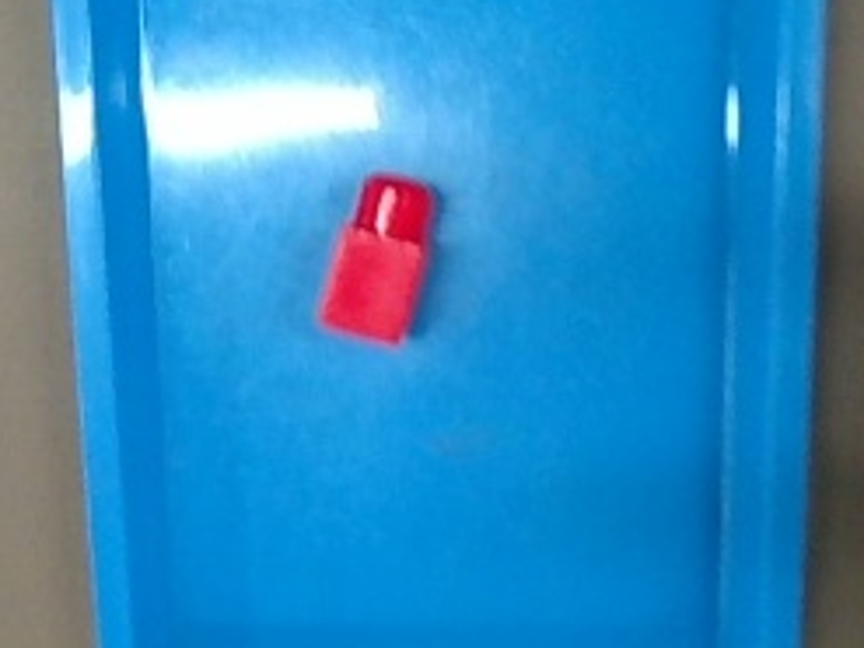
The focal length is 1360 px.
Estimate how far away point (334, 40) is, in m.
0.494
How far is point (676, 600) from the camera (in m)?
0.531
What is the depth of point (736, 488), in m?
0.512
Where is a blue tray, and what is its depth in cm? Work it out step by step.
Location: (494, 544)
Edges: (75, 309), (813, 309)
Apparent size = 813 − 75 = 738 px
True size ≈ 26.6 cm
Depth = focal length × true size ÷ apparent size = 1360 × 26.6 ÷ 738 = 49.0 cm
